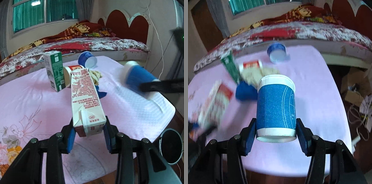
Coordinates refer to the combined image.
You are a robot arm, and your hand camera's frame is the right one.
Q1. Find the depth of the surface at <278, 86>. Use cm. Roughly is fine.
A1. Estimated at 12 centimeters.

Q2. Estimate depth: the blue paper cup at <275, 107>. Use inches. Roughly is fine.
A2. 4 inches or so.

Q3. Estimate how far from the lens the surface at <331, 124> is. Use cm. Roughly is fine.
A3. Around 16 centimeters.

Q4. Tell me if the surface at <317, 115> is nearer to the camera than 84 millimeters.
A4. No

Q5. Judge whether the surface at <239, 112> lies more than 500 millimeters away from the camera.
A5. No

